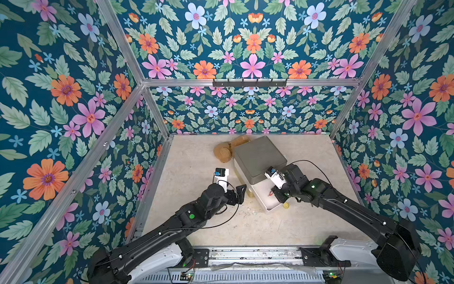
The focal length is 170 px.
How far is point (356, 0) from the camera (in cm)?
69.6
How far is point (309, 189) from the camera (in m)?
0.562
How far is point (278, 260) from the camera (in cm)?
75.5
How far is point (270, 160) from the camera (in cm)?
82.5
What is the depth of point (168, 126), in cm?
121.9
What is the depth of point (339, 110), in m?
1.117
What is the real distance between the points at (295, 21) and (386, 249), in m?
0.856
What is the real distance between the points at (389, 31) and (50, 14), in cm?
125.4
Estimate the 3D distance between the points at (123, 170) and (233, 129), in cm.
69.9
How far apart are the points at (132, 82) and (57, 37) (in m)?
0.365
